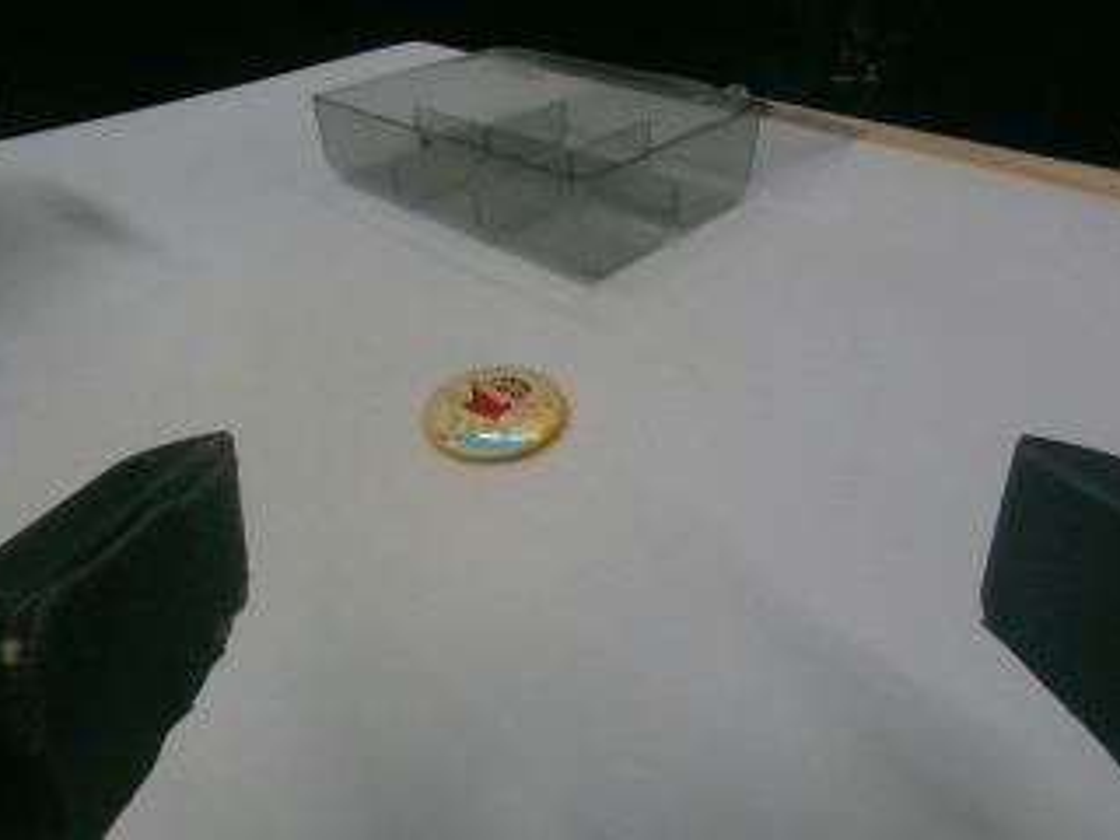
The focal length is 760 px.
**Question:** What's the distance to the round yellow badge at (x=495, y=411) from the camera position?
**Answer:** Measured from the camera, the round yellow badge at (x=495, y=411) is 0.234 m away.

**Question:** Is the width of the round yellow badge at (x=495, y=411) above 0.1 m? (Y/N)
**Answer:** N

